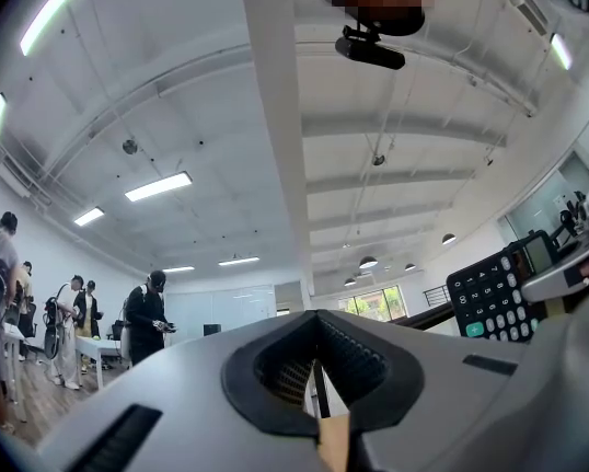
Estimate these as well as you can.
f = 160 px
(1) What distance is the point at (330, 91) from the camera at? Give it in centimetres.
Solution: about 184.6 centimetres
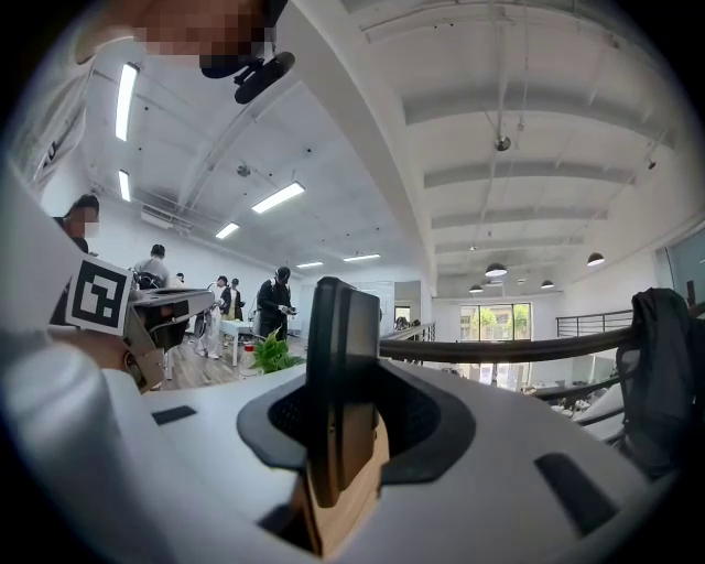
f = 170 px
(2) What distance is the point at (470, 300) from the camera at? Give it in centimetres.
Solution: about 589.9 centimetres
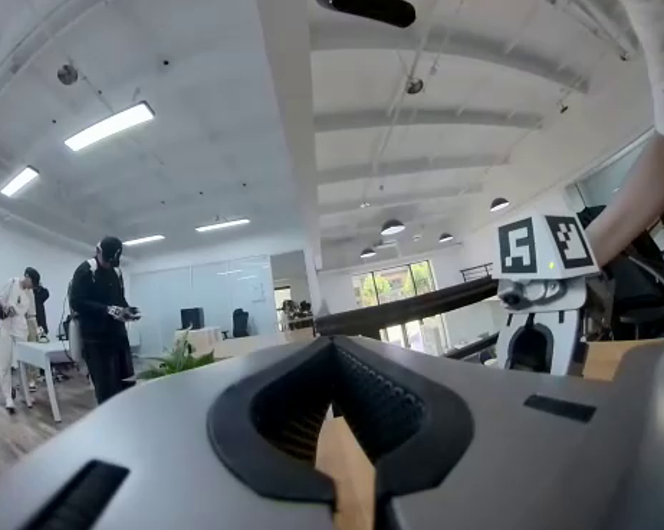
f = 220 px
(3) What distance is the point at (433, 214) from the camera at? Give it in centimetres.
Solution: about 697.3 centimetres
